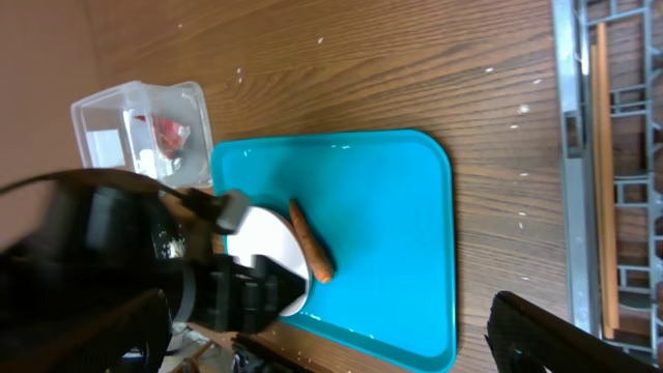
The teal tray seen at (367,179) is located 329 mm from the end effector's fingertips.
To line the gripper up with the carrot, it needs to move 22 mm left.
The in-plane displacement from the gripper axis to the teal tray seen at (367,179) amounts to 46 mm right and 96 mm down.
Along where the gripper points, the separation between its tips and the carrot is 313 mm.
